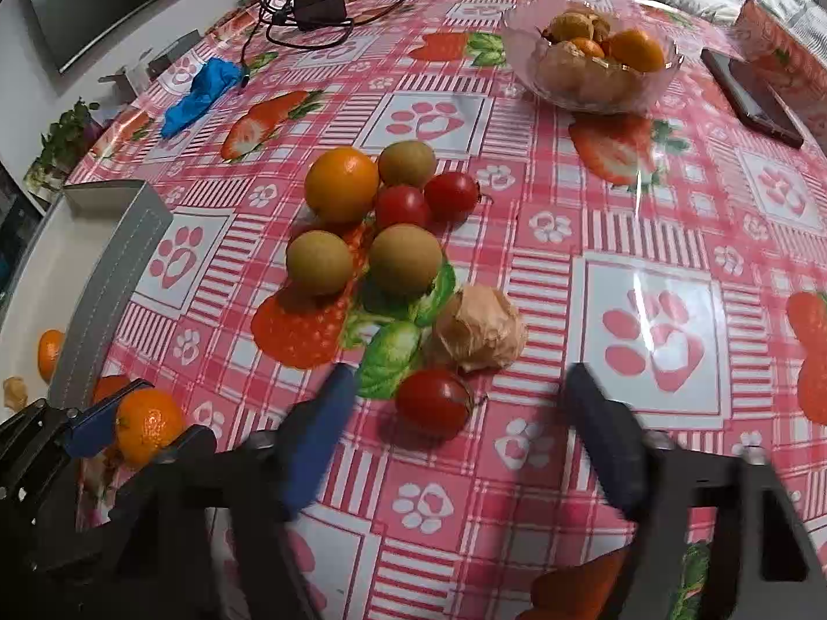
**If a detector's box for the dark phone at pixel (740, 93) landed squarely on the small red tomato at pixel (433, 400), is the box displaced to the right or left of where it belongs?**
left

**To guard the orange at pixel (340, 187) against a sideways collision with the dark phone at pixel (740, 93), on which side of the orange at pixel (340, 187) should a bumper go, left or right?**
right

